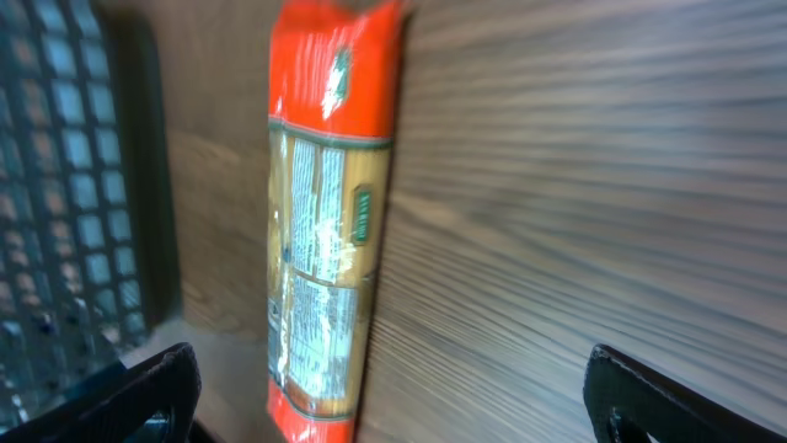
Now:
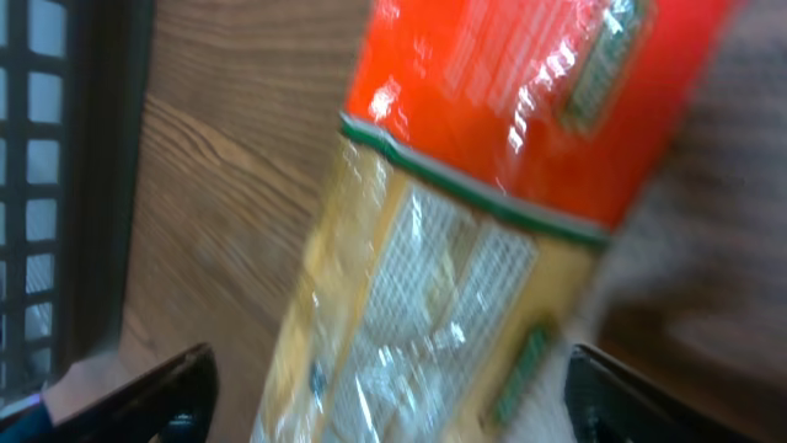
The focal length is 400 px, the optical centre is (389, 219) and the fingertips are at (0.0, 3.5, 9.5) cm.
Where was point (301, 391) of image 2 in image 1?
[280, 262]
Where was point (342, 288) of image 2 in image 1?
[283, 200]
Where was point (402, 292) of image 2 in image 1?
[303, 190]
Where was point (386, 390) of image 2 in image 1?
[310, 239]
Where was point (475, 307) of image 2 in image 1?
[332, 187]
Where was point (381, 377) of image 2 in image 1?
[306, 234]
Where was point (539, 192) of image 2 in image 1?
[339, 129]
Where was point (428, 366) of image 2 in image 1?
[322, 221]
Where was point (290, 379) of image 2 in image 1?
[275, 260]
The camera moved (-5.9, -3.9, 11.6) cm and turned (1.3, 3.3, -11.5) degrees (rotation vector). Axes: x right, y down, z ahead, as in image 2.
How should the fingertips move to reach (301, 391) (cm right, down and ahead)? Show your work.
In image 1: (280, 262)
Lens distortion: small
Corrected for the turn = (280, 262) rotated by (-1.3, -3.3, 11.5) degrees = (247, 247)
Shift in y = 247 - 391 = -144 px
Pixels from centre = 247 - 219 = 28 px
Depth = (focal length · move down - pixels from centre · move ahead) / shift = (400 · (-3.9) - 28 · 11.6) / (-144) = (-1560 - 324.8) / (-144) = -1884.8 / (-144) = 13.1 cm
Right of the camera = (x - centre x) · depth / focal length = (301 - 389) · 13.1 / 400 = -2.9 cm
Down from the camera = (y - centre y) · depth / focal length = (391 - 219) · 13.1 / 400 = 5.6 cm
Offset = (right, down, depth) - fingertips = (-2.9, 5.6, 13.1) - (0.0, 3.5, 9.5) = (-2.9, 2.1, 3.6) cm
Is that point where the fingertips would close? no
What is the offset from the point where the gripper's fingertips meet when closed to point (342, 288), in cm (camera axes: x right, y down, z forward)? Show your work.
In image 1: (283, 200)
Lens distortion: small
Corrected for the turn = (283, 200) rotated by (-1.3, -3.3, 11.5) degrees = (263, 185)
Shift in y = 185 - 288 = -103 px
Pixels from centre = 185 - 219 = -34 px
Depth = (focal length · move down - pixels from centre · move ahead) / shift = (400 · (-3.9) - (-34) · 11.6) / (-103) = (-1560 - (-394.4)) / (-103) = -1165.6 / (-103) = 11.3 cm
Right of the camera = (x - centre x) · depth / focal length = (342 - 389) · 11.3 / 400 = -1.3 cm
Down from the camera = (y - centre y) · depth / focal length = (288 - 219) · 11.3 / 400 = 1.9 cm
Offset = (right, down, depth) - fingertips = (-1.3, 1.9, 11.3) - (0.0, 3.5, 9.5) = (-1.3, -1.6, 1.8) cm
Is that point where the fingertips would close? no
